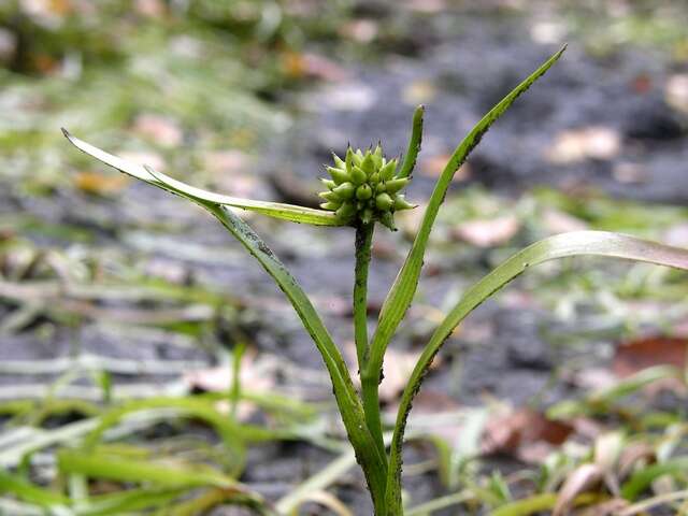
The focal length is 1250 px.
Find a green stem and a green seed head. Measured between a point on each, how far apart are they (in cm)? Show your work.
Green stem: pixel (362, 331), depth ≈ 16.1 cm
Green seed head: pixel (364, 188), depth ≈ 15.3 cm
Offset across the image ≈ 1.8 cm
Depth offset = 16.1 − 15.3 = 0.8 cm
Straight-line distance = √(offset across the image² + depth offset²) = √(1.8² + 0.8²) = 2.0 cm
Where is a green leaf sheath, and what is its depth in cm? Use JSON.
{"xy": [419, 244], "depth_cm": 15.8}
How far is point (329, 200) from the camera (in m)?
0.156
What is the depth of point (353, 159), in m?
0.157
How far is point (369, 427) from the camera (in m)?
0.165
